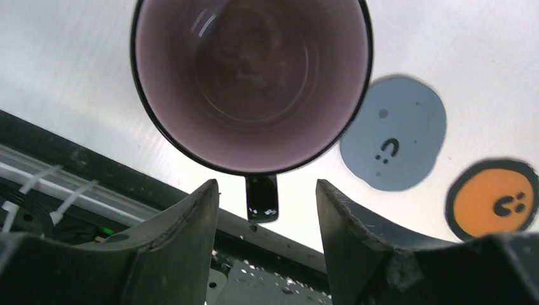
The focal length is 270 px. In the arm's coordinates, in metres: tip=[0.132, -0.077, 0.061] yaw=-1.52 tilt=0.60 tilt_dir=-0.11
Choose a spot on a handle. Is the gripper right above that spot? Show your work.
Handle: pixel (260, 184)
Spot straight below the gripper: (267, 185)
Gap right in the image ≈ -0.005 m
Gap up in the image ≈ 0.011 m
Image right, in the arm's axes = (cos(yaw), sin(yaw)) = (cos(-1.52), sin(-1.52)) = (0.051, -0.999)
Image up, in the arm's axes = (-sin(yaw), cos(yaw)) = (0.999, 0.051)
Move = gap right · image right + gap up · image up = -0.005 · (0.051, -0.999) + 0.011 · (0.999, 0.051) = (0.011, 0.006) m
Goal = tip + move = (0.132, -0.077) + (0.011, 0.006) = (0.143, -0.071) m
Length of the move = √(0.011² + 0.006²) = 0.013 m
Lined up (within 0.02 m)? 0.013 < 0.02, so yes
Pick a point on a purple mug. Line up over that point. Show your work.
Purple mug: pixel (252, 67)
Spot straight below the gripper: (267, 185)
Gap right in the image ≈ -0.005 m
Gap up in the image ≈ 0.063 m
Image right, in the arm's axes = (cos(yaw), sin(yaw)) = (cos(-1.52), sin(-1.52)) = (0.051, -0.999)
Image up, in the arm's axes = (-sin(yaw), cos(yaw)) = (0.999, 0.051)
Move = gap right · image right + gap up · image up = -0.005 · (0.051, -0.999) + 0.063 · (0.999, 0.051) = (0.063, 0.008) m
Goal = tip + move = (0.132, -0.077) + (0.063, 0.008) = (0.195, -0.069) m
Length of the move = √(0.063² + 0.008²) = 0.064 m
Lined up to begin with (within 0.02 m)? 0.064 ≥ 0.02, so no
